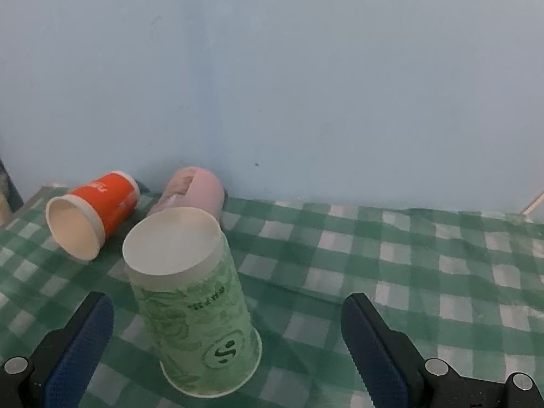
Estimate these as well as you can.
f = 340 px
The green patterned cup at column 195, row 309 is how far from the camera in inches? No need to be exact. I'd estimate 7 inches.
